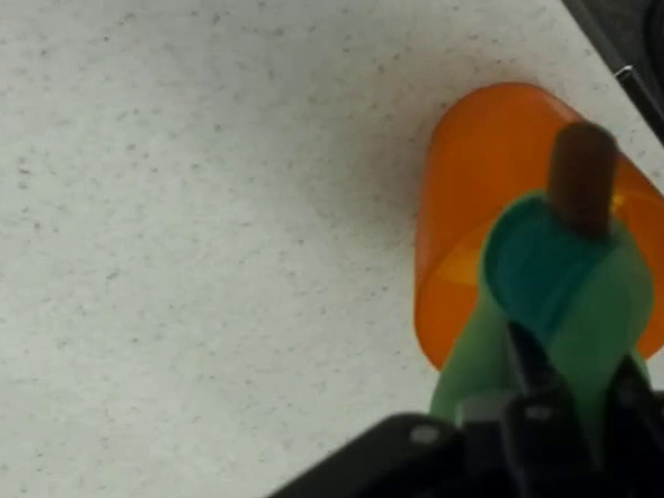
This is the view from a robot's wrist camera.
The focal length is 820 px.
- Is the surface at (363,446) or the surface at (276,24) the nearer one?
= surface at (363,446)
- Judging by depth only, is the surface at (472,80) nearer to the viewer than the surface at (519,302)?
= no
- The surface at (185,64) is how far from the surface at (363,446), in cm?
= 16.7
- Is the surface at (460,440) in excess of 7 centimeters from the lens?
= yes
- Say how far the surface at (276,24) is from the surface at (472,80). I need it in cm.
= 6.4
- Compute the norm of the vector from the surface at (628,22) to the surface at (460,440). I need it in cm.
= 119.5
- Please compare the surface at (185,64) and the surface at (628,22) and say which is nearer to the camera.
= surface at (185,64)
